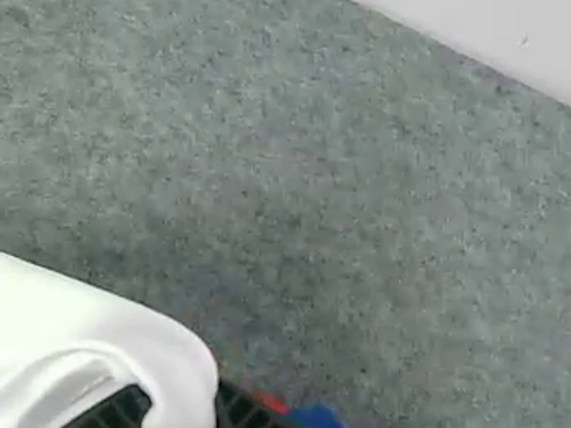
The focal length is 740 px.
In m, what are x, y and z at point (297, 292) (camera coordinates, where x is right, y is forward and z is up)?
(0.006, 0.379, -0.040)

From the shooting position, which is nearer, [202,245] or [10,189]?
[10,189]

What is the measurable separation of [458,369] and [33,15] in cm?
28.7

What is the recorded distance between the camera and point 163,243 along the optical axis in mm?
352

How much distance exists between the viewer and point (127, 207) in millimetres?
350

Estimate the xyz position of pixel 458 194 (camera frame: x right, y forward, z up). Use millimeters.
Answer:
(102, 448, 11)

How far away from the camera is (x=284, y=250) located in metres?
0.382

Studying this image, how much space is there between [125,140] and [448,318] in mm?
202

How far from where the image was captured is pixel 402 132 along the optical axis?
0.442m

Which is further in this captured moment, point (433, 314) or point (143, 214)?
point (433, 314)

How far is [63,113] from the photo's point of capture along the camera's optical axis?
13.79 inches

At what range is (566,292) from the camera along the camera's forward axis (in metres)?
0.462

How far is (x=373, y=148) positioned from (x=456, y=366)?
13.1 centimetres

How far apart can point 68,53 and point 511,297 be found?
282 millimetres

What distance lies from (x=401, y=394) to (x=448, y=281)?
0.075m

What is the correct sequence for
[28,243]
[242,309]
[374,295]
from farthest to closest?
[374,295]
[242,309]
[28,243]

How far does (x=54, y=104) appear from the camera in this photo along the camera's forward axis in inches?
13.79

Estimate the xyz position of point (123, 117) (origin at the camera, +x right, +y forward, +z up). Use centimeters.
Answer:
(-7.9, 36.3, 4.7)

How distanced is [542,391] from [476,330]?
5.5 cm

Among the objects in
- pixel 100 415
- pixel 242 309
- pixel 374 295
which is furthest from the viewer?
pixel 374 295

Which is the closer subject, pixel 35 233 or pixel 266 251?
pixel 35 233

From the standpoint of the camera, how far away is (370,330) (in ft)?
1.284

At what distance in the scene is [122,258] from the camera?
1.117ft
